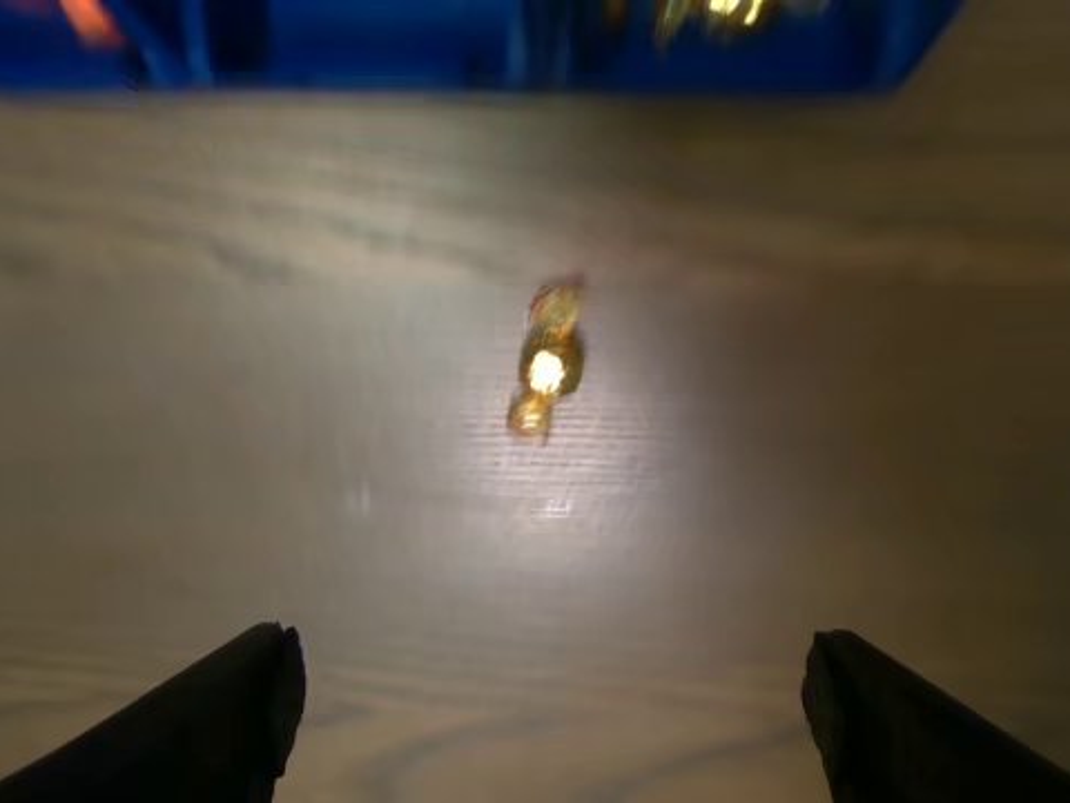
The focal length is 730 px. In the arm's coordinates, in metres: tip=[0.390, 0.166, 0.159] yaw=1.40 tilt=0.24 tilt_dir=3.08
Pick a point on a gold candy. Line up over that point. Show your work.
Gold candy: pixel (547, 384)
Spot straight below the gripper: (581, 372)
Error right in the picture ≈ -0.011 m
Error up in the picture ≈ -0.004 m
Picture right, in the arm's axes = (cos(yaw), sin(yaw)) = (cos(1.40), sin(1.40)) = (0.170, 0.985)
Picture up, in the arm's axes = (-sin(yaw), cos(yaw)) = (-0.985, 0.170)
Move = error right × picture right + error up × picture up = -0.011 × (0.170, 0.985) + (-0.004) × (-0.985, 0.170) = (0.002, -0.012) m
Goal = tip + move = (0.390, 0.166) + (0.002, -0.012) = (0.392, 0.154) m
Distance to move = √(0.002² + (-0.012)²) = 0.012 m
Lined up before moving (within 0.02 m)? 0.012 < 0.02, so yes
